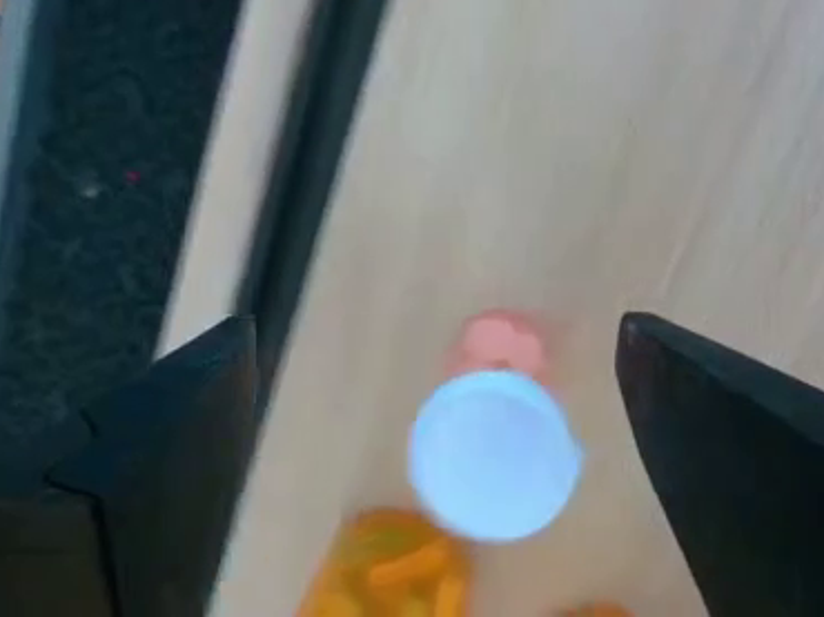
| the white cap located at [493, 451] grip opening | 1 inch |
